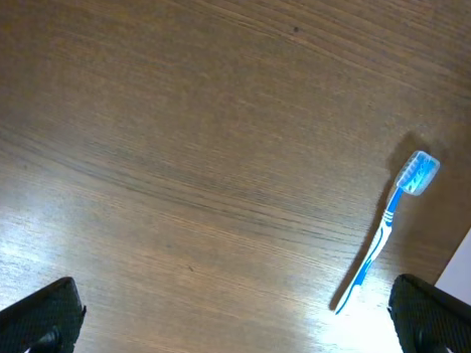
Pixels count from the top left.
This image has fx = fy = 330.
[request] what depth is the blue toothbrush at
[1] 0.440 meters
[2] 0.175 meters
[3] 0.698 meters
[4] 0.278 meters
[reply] 4
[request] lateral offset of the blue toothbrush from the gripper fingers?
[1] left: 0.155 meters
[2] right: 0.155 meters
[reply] 2
